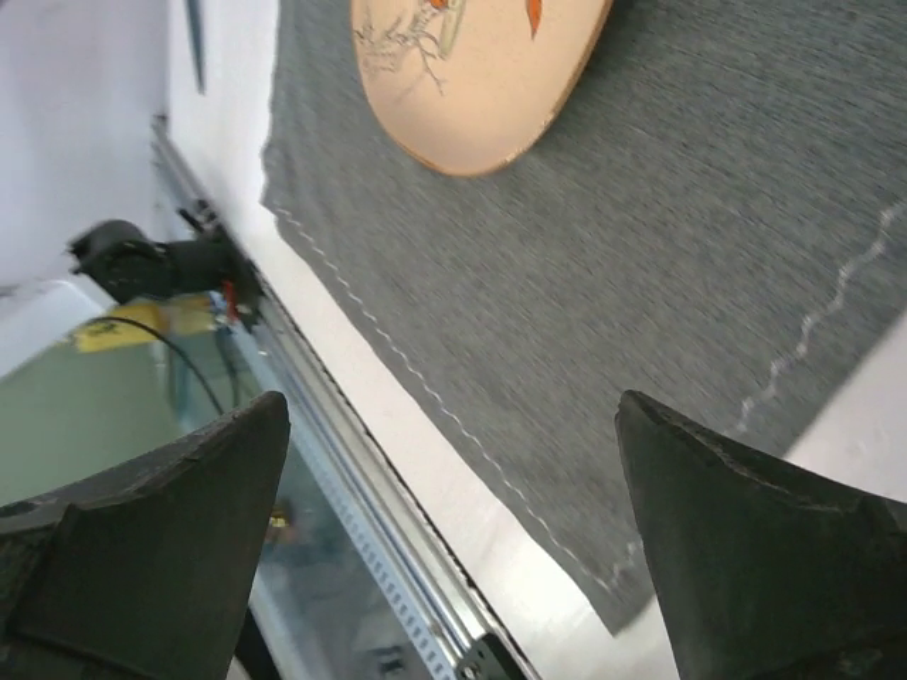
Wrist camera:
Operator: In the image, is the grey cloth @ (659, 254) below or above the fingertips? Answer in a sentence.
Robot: The grey cloth @ (659, 254) appears above the fingertips in the image.
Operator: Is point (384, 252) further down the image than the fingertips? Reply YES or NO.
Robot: NO.
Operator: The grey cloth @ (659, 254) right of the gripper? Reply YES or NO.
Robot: YES
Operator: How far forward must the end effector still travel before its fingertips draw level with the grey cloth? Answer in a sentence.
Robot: Along the gripper's pointing direction, the grey cloth lies ahead of the fingertips by 4 inches.
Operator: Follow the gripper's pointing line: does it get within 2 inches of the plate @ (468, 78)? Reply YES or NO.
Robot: YES
